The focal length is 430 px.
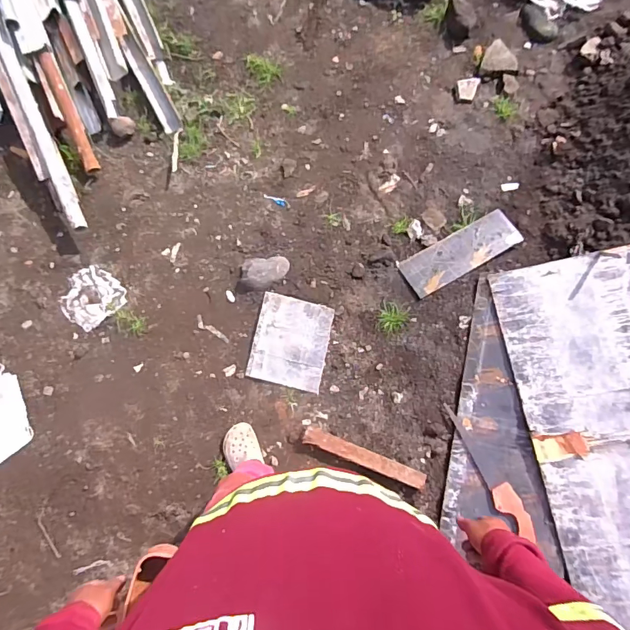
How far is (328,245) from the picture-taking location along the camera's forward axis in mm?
1601

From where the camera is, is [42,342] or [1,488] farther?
[42,342]

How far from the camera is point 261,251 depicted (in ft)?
5.09

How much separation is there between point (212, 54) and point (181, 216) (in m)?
0.76

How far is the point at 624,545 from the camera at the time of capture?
1211mm

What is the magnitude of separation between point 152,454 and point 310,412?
511mm

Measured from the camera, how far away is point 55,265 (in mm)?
1452

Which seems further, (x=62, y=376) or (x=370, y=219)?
(x=370, y=219)

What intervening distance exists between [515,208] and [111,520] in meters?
1.75

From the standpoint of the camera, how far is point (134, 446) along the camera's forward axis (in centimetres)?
126.1

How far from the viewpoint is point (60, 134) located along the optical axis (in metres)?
1.60

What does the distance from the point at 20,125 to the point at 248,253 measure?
0.89 meters

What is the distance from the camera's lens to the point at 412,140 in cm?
176.7

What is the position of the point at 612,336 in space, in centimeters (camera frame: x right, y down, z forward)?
(92.2, 7.4, 139.3)

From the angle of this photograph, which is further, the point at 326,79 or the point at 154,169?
the point at 326,79

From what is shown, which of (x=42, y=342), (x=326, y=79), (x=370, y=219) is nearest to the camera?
(x=42, y=342)

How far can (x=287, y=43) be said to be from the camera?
184.9cm

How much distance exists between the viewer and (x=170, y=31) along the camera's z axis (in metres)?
1.84

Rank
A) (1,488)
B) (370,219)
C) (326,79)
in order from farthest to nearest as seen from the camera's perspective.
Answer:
(326,79), (370,219), (1,488)

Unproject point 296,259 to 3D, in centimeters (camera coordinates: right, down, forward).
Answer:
(-7.1, -19.3, 156.2)

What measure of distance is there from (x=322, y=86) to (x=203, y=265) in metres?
0.91

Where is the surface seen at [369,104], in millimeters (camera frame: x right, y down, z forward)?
(213, -828, 1794)

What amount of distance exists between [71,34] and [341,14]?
108.4cm
